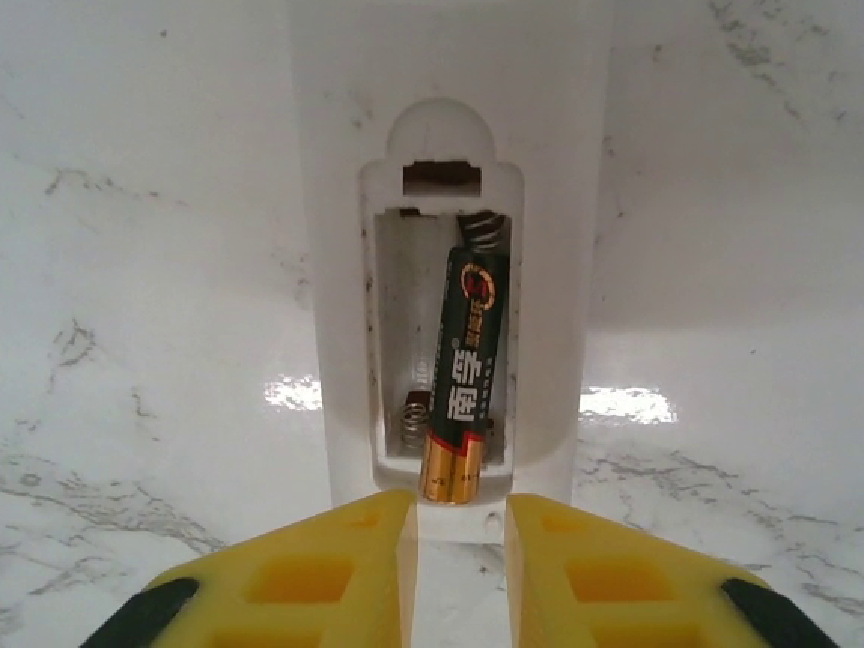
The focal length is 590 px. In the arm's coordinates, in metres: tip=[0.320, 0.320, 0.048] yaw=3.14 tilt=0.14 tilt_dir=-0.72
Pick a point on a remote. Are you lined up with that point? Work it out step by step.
Remote: pixel (447, 152)
Going straight down, the gripper lands at: (469, 476)
Gap right in the image: about -0.004 m
Gap up in the image: about 0.056 m
Image right, in the arm's axes = (cos(yaw), sin(yaw)) = (cos(3.14), sin(3.14)) = (-1.000, 0.002)
Image up, in the arm's axes = (-sin(yaw), cos(yaw)) = (-0.002, -1.000)
Move = gap right * image right + gap up * image up = -0.004 * (-1.000, 0.002) + 0.056 * (-0.002, -1.000) = (0.004, -0.056) m
Goal = tip + move = (0.320, 0.320) + (0.004, -0.056) = (0.324, 0.264) m
Length of the move = sqrt(0.004^2 + (-0.056)^2) = 0.056 m
Lined up (within 0.02 m)? 0.056 >= 0.02, so no
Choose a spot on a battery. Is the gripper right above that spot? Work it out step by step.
Battery: pixel (462, 379)
Going straight down, the gripper lands at: (469, 476)
Gap right in the image: about -0.002 m
Gap up in the image: about 0.018 m
Image right, in the arm's axes = (cos(yaw), sin(yaw)) = (cos(3.14), sin(3.14)) = (-1.000, 0.002)
Image up, in the arm's axes = (-sin(yaw), cos(yaw)) = (-0.002, -1.000)
Move = gap right * image right + gap up * image up = -0.002 * (-1.000, 0.002) + 0.018 * (-0.002, -1.000) = (0.002, -0.018) m
Goal = tip + move = (0.320, 0.320) + (0.002, -0.018) = (0.322, 0.302) m
Length of the move = sqrt(0.002^2 + (-0.018)^2) = 0.018 m
Lined up (within 0.02 m)? 0.018 < 0.02, so yes
